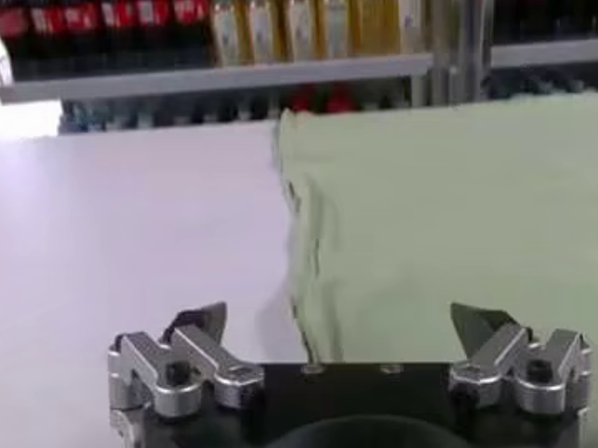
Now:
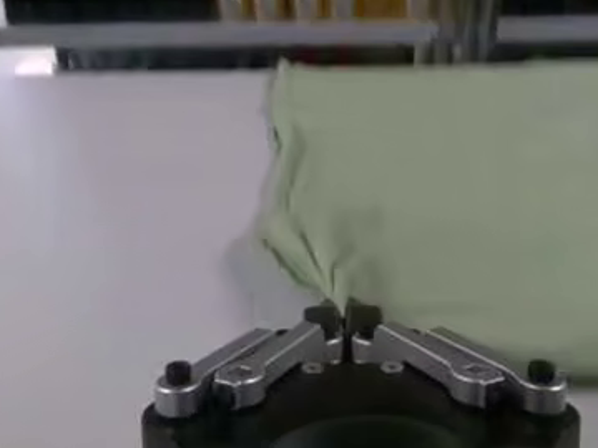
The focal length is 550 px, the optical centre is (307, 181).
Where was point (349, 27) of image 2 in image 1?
[346, 63]
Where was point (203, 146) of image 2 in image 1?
[210, 201]
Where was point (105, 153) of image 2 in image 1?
[115, 214]
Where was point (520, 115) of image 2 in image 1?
[517, 150]
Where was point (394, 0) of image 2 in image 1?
[388, 36]
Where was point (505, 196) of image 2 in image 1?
[507, 236]
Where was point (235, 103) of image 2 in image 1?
[238, 154]
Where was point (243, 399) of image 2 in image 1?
moved
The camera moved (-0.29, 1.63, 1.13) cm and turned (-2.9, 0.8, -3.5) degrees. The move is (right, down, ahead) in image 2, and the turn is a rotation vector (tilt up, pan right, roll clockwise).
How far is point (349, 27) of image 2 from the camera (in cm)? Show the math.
Same point in image 1: (346, 63)
Lens distortion: small
Corrected for the turn = (346, 63) rotated by (2.9, -0.8, 3.5) degrees = (347, 36)
Shift in y = 36 − 27 = 9 px, too small to triangulate
Estimated depth ≈ 105.8 cm
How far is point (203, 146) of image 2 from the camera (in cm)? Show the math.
Same point in image 1: (210, 201)
Lens distortion: small
Corrected for the turn = (210, 201) rotated by (2.9, -0.8, 3.5) degrees = (202, 167)
Shift in y = 167 − 146 = 21 px
Pixels from centre = 167 − 181 = -14 px
Depth = (focal length × move down − pixels from centre × move ahead) ÷ shift = (550 × 1.63 − (-14) × 1.13) ÷ 21 = (896.5 − (-15.82)) ÷ 21 = 912.32 ÷ 21 = 43.4 cm
